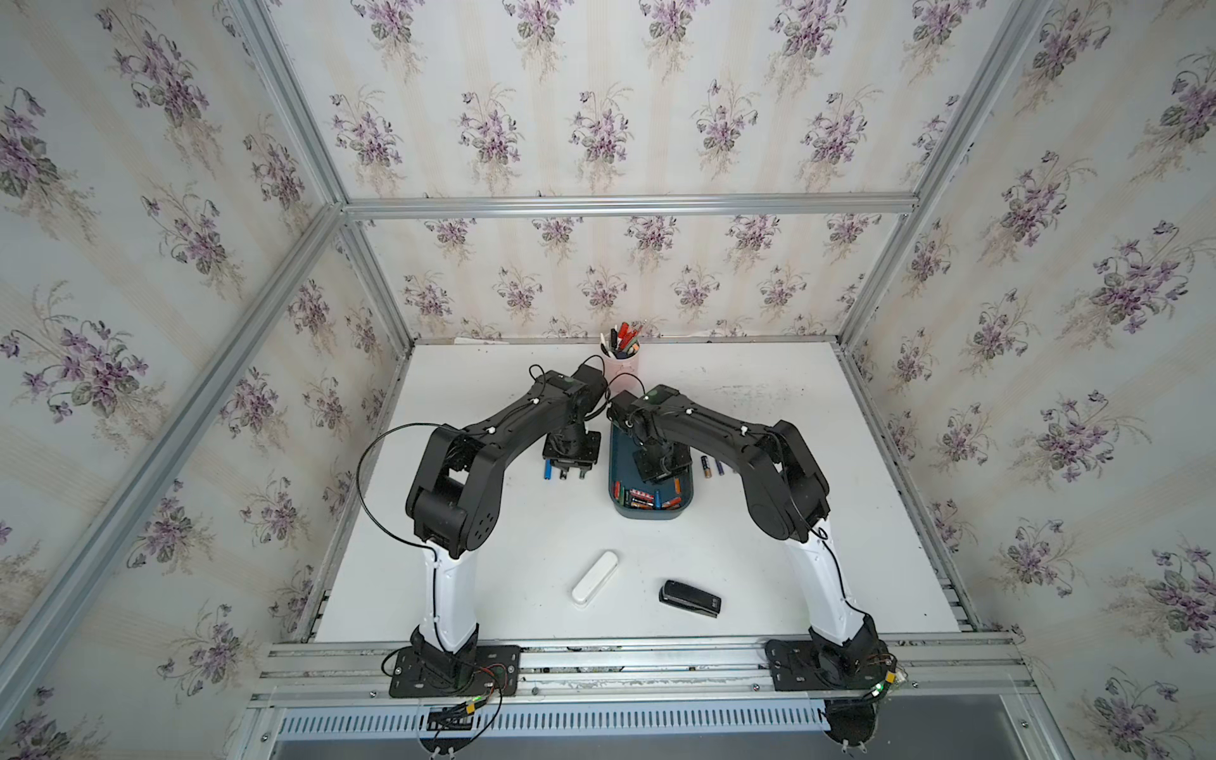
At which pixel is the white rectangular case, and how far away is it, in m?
(584, 589), 0.796 m
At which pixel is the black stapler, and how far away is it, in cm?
(672, 592), 79.1 cm
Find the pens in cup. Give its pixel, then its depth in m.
(622, 343), 1.091 m
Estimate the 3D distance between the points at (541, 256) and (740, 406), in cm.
58.6
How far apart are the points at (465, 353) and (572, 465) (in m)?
0.54
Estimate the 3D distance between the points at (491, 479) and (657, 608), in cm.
46.7
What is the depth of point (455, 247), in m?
1.06
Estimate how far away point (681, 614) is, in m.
0.81
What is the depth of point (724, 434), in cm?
62.1
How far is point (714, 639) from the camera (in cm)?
79.0
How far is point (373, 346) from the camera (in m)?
1.12
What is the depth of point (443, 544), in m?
0.55
